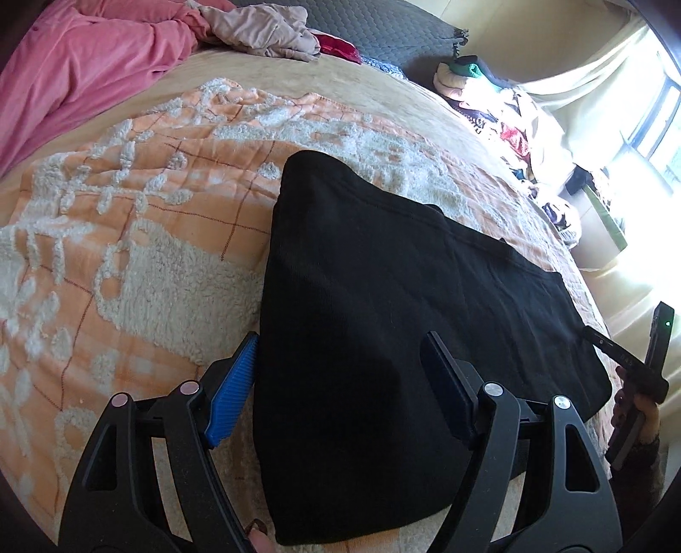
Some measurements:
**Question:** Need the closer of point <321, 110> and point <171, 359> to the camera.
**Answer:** Point <171, 359>.

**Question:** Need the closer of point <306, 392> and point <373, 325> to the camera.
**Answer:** Point <306, 392>.

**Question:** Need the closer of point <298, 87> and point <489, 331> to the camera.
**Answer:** Point <489, 331>.

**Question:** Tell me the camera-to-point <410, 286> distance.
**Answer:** 17.7 centimeters.

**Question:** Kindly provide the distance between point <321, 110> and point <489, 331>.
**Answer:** 38.6 centimeters.

